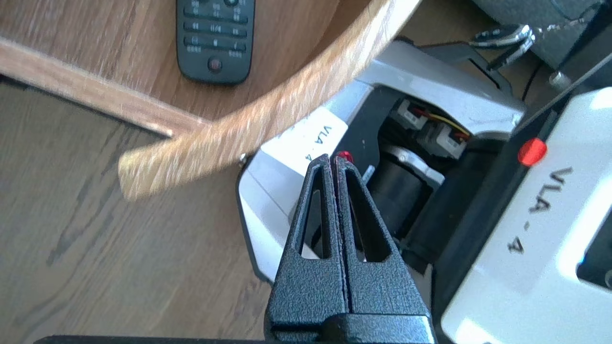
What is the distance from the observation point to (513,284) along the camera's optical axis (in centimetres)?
18.1

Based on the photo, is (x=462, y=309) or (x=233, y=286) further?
(x=233, y=286)

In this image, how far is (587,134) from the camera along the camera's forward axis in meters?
0.188

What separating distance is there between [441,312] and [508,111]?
455 millimetres

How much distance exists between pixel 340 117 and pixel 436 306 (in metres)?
0.310

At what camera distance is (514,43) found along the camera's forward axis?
29.9 centimetres

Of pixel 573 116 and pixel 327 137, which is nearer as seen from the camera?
pixel 573 116

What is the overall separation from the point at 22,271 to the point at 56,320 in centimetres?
13.1

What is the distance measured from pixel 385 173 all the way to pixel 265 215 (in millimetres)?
225

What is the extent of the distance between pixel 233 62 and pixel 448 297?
225 mm

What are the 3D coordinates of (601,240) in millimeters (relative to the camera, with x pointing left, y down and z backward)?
(-155, 34, -161)

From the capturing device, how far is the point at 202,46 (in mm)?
216

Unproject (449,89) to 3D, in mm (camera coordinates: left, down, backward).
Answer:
(-230, -140, -497)

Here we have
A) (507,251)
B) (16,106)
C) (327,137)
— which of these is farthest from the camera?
(16,106)

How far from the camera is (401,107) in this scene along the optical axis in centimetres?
57.8

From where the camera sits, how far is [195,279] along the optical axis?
72.1 centimetres

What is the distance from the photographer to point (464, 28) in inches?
28.82

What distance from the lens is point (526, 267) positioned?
0.180 metres

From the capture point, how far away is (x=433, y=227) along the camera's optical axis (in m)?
0.309

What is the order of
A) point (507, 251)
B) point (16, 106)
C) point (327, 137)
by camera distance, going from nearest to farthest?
point (507, 251), point (327, 137), point (16, 106)

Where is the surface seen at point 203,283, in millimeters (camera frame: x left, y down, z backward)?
(242, 252, -726)

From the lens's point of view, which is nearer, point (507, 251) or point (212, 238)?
point (507, 251)

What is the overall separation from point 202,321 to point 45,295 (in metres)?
0.334
